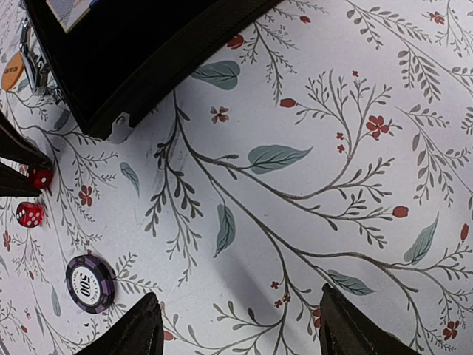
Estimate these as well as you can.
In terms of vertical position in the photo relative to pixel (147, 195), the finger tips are further down.
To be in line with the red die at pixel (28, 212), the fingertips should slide 0.155 m left.
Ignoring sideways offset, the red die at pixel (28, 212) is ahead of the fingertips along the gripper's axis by 0.054 m.
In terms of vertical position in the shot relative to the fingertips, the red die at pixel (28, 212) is further up.
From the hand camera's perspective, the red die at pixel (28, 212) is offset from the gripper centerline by 0.003 m up.
